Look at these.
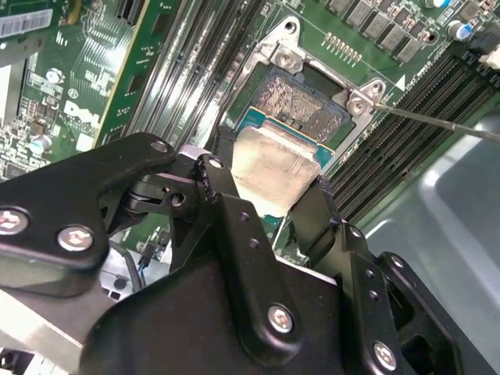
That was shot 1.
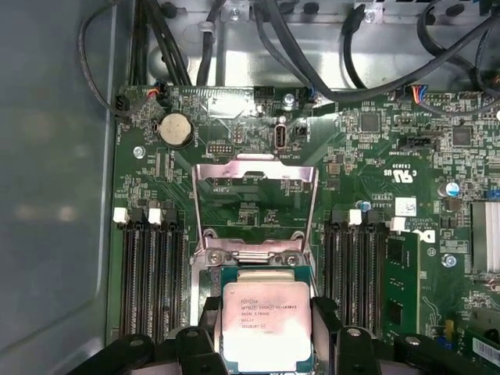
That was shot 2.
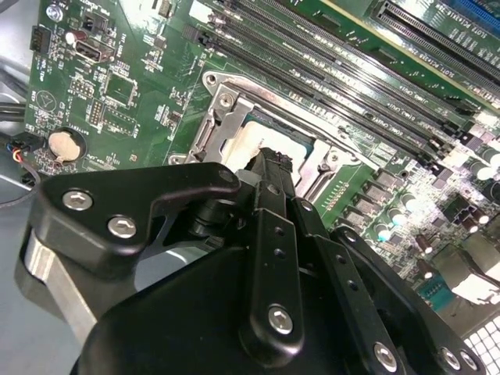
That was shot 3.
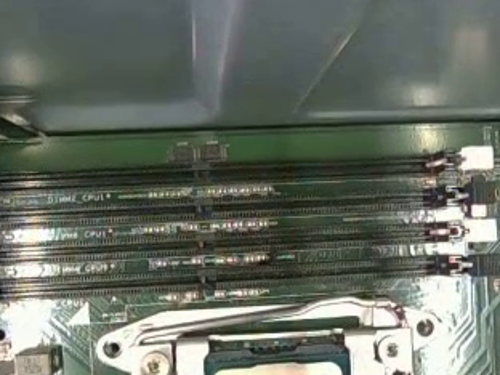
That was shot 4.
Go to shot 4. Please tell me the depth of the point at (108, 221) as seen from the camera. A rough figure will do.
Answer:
It's 7 inches away.
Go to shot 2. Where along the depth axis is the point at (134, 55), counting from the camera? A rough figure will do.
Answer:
Somewhere near 8 inches.
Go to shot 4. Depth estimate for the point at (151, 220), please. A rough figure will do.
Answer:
It's roughly 7 inches from the lens.
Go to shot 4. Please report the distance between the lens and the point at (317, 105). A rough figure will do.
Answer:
That's 7 inches.
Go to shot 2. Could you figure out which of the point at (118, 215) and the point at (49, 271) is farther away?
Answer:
That would be the point at (118, 215).
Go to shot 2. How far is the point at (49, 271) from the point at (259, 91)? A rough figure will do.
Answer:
My estimate is 6 inches.
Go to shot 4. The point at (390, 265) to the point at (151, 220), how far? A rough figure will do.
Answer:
The distance is about 3 inches.
